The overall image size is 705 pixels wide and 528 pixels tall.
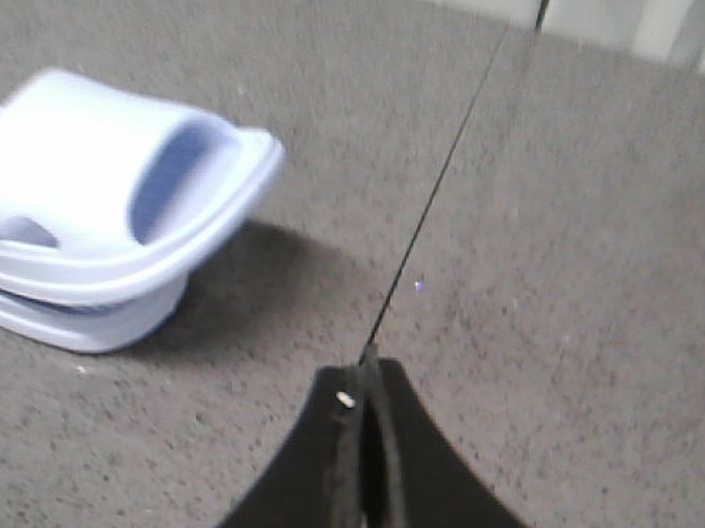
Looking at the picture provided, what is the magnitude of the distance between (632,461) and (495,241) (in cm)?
14.2

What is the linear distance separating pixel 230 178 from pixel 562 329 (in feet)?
0.639

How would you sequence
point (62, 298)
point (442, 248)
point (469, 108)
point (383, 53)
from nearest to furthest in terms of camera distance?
point (62, 298), point (442, 248), point (469, 108), point (383, 53)

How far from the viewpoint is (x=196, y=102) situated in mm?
483

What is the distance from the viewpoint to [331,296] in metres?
0.374

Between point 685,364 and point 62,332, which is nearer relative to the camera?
point 62,332

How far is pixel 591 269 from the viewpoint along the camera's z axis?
0.406m

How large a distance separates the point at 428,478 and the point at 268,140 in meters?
0.238

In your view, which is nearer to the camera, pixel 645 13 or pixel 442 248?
pixel 442 248

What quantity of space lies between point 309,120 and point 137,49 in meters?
0.151

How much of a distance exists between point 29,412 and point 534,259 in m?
0.272

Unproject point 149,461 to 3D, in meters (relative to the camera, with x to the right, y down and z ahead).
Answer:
(-0.086, 0.084, 0.305)

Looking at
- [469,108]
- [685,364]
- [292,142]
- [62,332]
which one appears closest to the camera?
[62,332]

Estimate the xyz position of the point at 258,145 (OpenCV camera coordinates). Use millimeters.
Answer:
(-41, -51, 301)

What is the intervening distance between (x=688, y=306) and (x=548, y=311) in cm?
8.1

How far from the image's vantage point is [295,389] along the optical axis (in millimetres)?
334

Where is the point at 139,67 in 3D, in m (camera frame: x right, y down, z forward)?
(-0.154, -0.142, 0.504)

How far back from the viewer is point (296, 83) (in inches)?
20.00

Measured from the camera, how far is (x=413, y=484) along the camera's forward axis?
3.13 inches

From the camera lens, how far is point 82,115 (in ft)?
0.994

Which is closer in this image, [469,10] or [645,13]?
[645,13]

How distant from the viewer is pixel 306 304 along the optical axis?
36.8cm

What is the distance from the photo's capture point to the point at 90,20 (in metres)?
0.540
